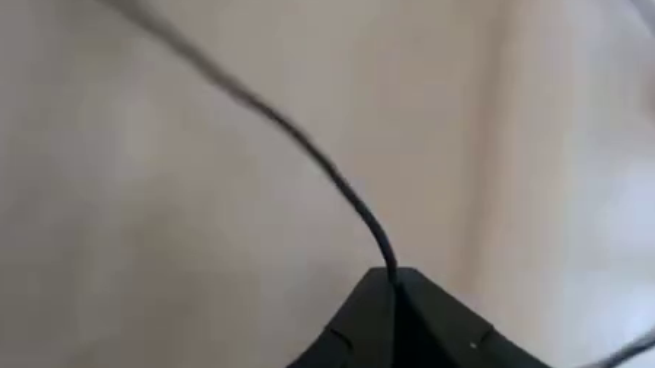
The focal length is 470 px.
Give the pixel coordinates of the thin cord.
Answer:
(312, 150)

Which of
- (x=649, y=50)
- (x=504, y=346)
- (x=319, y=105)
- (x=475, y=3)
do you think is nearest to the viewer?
(x=504, y=346)

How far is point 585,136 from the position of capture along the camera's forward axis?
0.541 ft

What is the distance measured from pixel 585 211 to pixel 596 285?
2.7 cm

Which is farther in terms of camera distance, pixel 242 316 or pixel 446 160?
pixel 446 160

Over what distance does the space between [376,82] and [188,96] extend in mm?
50

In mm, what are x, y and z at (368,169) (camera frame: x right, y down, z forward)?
(11, -4, 128)

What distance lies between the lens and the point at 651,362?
0.171 metres

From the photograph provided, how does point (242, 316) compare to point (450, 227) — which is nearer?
point (242, 316)

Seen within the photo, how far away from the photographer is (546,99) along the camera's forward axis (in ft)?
0.518

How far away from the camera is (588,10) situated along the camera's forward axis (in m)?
0.170

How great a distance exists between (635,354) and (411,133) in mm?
125

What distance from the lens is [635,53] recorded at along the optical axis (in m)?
0.180

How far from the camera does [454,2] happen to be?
0.474 ft

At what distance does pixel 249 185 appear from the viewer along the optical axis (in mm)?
114

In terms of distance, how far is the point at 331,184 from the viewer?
0.123m

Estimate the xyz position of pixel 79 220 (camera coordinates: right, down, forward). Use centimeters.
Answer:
(-5.1, 0.8, 9.9)

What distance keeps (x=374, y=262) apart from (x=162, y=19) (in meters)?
0.078
